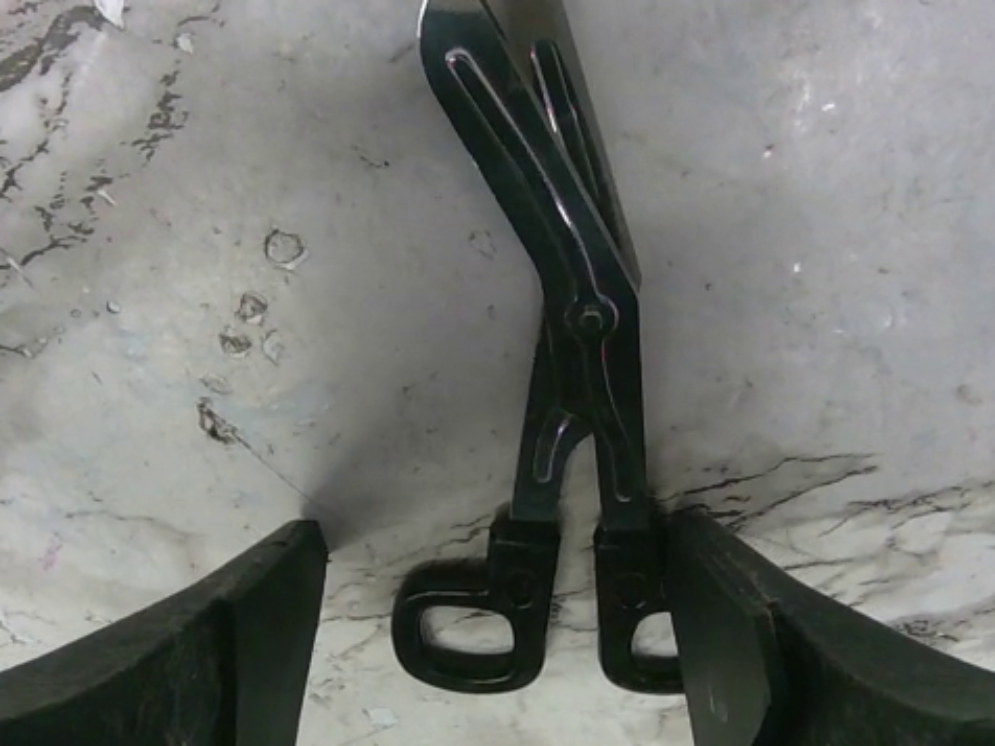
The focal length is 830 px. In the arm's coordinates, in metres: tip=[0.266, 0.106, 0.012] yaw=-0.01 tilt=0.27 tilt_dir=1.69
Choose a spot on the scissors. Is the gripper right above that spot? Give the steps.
Scissors: at (508, 84)
Going straight down, the gripper lands at: (495, 532)
Error right in the picture ~ 0.003 m
Error up in the picture ~ 0.078 m
Picture right, in the arm's axes = (cos(yaw), sin(yaw)) = (cos(-0.01), sin(-0.01)) = (1.000, -0.010)
Picture up, in the arm's axes = (-sin(yaw), cos(yaw)) = (0.010, 1.000)
Move = error right * picture right + error up * picture up = 0.003 * (1.000, -0.010) + 0.078 * (0.010, 1.000) = (0.004, 0.078) m
Goal = tip + move = (0.266, 0.106) + (0.004, 0.078) = (0.270, 0.184) m
Length of the move = sqrt(0.004**2 + 0.078**2) = 0.078 m
Lined up (within 0.02 m)? 0.078 >= 0.02, so no
